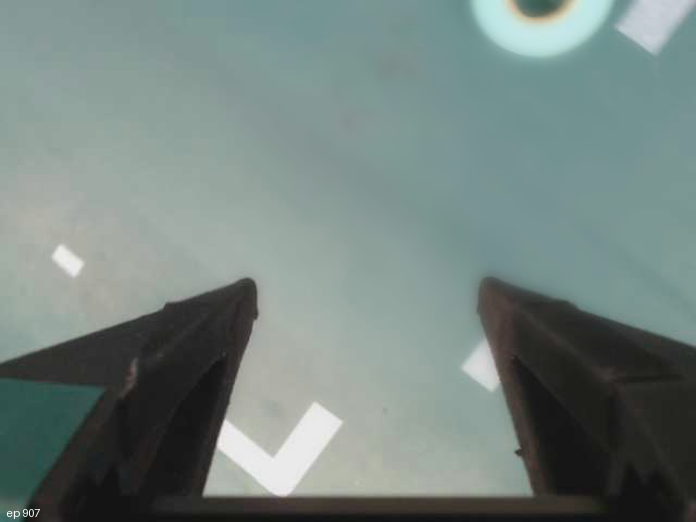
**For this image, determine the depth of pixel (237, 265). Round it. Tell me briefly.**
Roughly 14 in from the viewpoint.

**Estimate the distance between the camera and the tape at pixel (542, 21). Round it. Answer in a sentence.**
The tape at pixel (542, 21) sits about 11 in away.

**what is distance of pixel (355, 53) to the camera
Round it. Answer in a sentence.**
Its depth is about 12 in.

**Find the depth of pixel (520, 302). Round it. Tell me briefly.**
Depth: 5 in.

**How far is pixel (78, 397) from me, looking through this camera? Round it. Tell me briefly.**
Around 3 in.

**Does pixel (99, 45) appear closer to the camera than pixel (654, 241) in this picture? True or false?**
false

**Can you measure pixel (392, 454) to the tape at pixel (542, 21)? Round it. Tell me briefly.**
approx 8 in

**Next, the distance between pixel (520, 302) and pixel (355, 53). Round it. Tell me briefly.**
Roughly 8 in in a straight line.

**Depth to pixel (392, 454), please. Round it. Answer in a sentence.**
I'd estimate 14 in.

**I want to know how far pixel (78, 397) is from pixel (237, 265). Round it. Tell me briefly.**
Just about 11 in.

